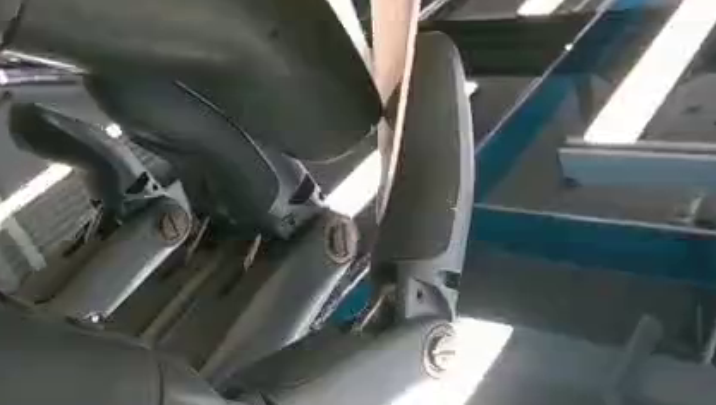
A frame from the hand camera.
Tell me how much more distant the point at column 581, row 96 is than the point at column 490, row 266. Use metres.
0.72 meters.
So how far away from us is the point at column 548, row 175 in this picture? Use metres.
2.84 meters.
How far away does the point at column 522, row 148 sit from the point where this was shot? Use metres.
2.98 meters.
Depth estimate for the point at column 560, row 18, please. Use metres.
3.47 meters.
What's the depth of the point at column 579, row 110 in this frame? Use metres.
3.26 meters.
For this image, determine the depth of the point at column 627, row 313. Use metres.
2.27 meters.
